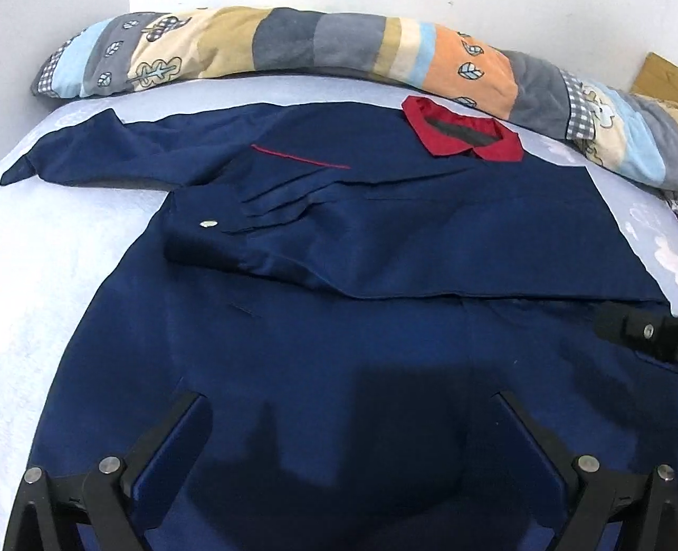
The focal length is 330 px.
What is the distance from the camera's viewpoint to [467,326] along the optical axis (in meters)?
0.19

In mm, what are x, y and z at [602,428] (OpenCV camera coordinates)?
(175, 97, 144)

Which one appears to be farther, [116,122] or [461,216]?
[116,122]

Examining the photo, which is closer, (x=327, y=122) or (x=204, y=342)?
(x=204, y=342)

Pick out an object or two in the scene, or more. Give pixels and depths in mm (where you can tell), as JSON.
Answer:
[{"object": "navy coat", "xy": [365, 282], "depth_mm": 204}, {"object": "pale blue bed", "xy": [22, 282]}]

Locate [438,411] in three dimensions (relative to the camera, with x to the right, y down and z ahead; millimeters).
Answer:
(52, 70, 153)

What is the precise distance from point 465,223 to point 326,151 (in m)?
0.15

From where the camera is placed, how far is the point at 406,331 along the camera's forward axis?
0.602 feet

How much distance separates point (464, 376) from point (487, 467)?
0.05 meters

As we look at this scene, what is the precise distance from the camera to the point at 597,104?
16.50 inches

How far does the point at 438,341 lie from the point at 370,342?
0.04 meters

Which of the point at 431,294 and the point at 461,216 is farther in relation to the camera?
the point at 461,216

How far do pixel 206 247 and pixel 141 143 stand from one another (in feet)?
0.83

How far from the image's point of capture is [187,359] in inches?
6.25

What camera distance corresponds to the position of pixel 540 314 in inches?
7.91

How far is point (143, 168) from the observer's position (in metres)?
0.26

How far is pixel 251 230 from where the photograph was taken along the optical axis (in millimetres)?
225

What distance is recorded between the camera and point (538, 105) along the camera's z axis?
44.0 centimetres
